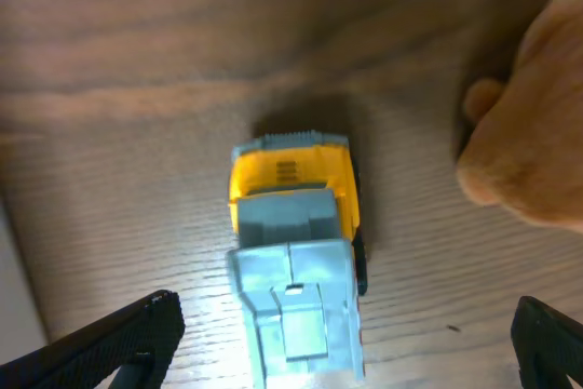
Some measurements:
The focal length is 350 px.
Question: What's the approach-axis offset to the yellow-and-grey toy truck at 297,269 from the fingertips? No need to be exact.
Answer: 0.03 meters or so.

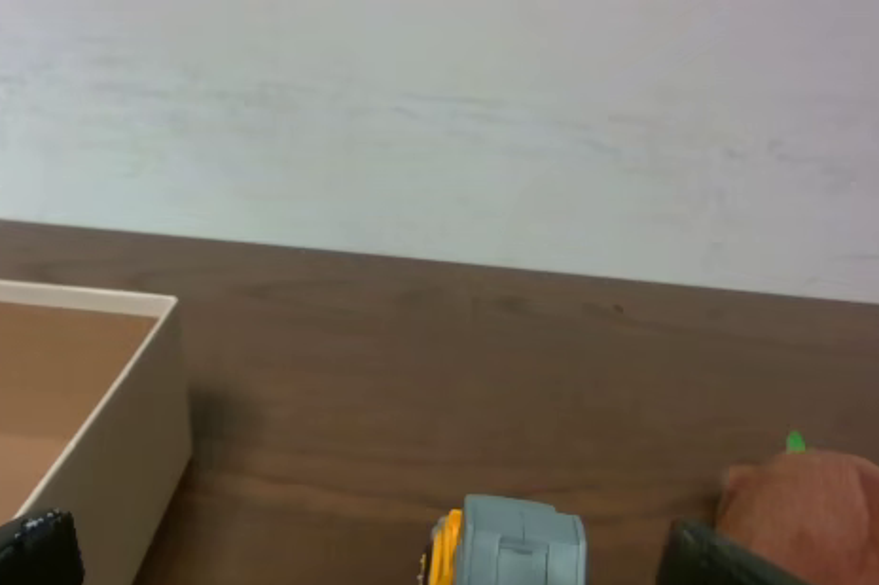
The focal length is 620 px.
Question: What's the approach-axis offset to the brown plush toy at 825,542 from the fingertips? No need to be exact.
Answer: 0.10 meters or so.

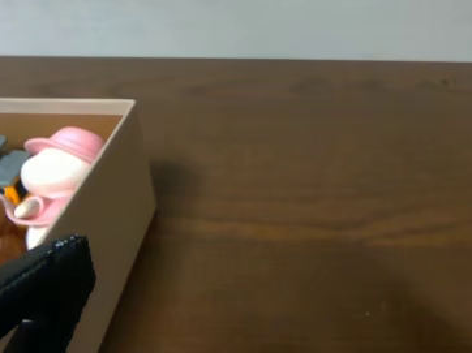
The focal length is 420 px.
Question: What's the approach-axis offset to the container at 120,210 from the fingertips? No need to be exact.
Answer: 0.15 meters or so.

